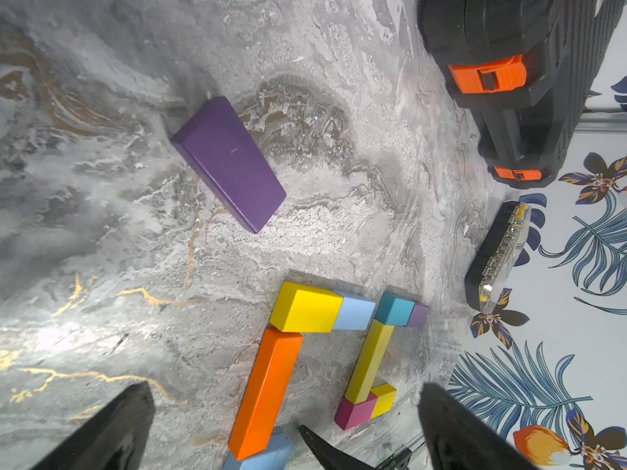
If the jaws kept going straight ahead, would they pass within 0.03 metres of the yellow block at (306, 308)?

No.

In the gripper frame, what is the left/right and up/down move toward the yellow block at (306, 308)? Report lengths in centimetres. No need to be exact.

Right: 2 centimetres / down: 4 centimetres.

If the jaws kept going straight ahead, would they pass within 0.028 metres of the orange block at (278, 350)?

No.

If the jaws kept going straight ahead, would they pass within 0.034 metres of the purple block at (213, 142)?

No.

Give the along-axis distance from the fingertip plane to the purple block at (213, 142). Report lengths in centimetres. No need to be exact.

7 centimetres.

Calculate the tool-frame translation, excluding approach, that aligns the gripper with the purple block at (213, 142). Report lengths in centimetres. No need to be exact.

Left: 3 centimetres / up: 7 centimetres.

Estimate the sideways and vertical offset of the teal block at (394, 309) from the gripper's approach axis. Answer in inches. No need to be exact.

Right: 5 inches / down: 5 inches.

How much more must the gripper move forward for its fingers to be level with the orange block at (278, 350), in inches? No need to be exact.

3 inches.

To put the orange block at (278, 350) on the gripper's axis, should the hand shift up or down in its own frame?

Down.

